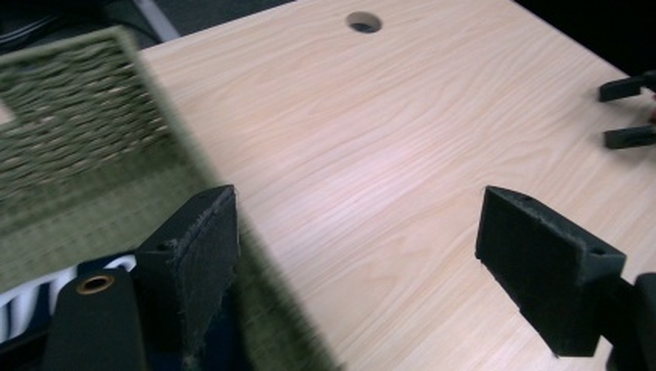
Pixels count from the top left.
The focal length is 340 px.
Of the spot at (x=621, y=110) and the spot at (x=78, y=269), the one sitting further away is the spot at (x=621, y=110).
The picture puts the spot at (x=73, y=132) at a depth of 0.27 m.
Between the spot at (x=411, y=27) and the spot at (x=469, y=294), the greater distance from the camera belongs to the spot at (x=411, y=27).
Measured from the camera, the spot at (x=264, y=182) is 0.31 m away.
